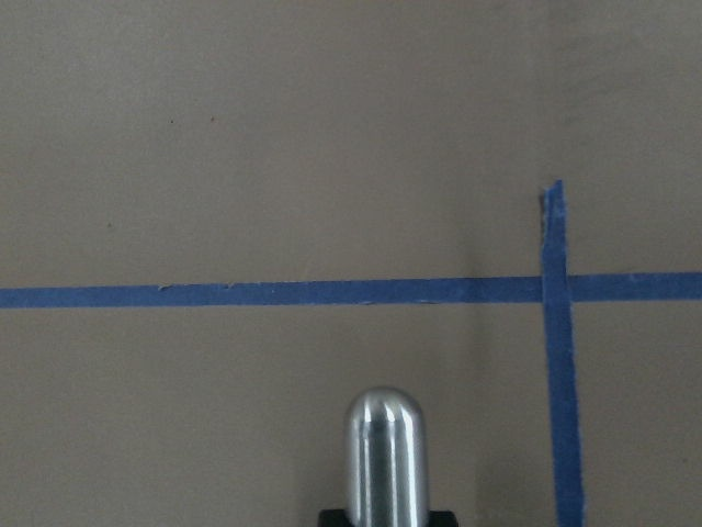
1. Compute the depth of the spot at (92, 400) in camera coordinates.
0.233 m from the camera.
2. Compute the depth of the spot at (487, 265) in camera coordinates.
0.198 m from the camera.
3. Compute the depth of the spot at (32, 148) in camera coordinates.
0.260 m from the camera.
